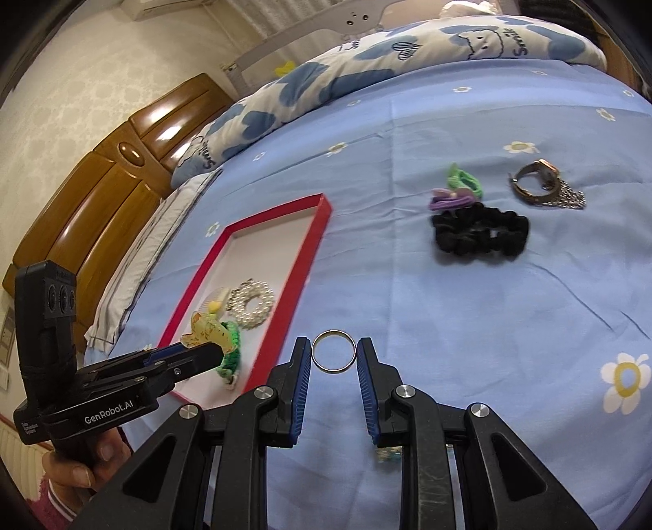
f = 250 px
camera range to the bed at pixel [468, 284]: 17.6 cm
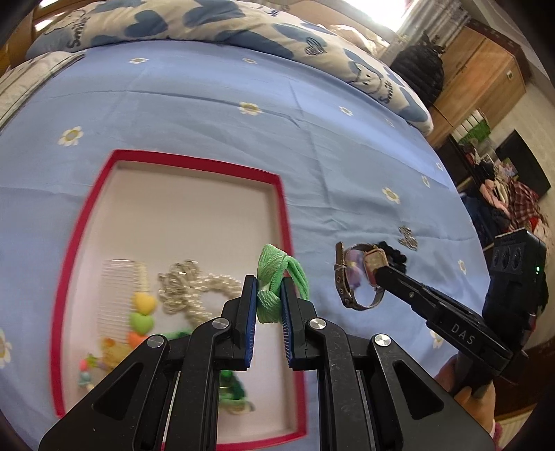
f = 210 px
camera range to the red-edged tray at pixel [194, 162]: 23.2 cm
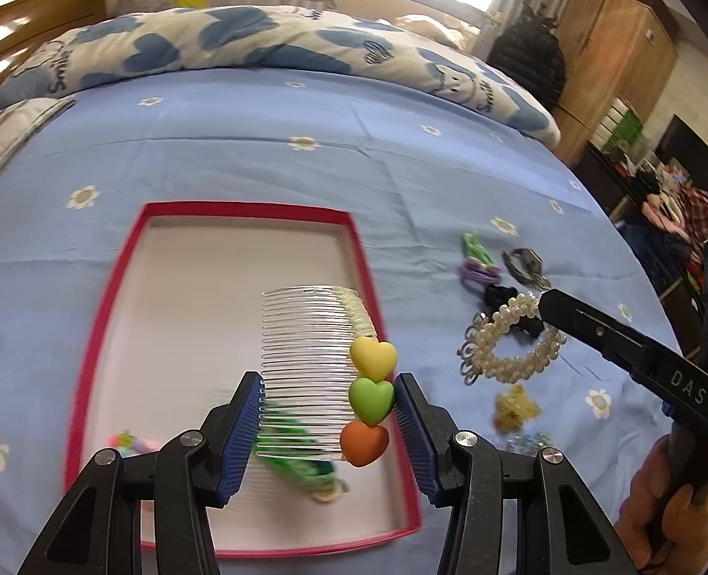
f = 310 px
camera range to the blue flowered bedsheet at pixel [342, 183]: 37.8 cm
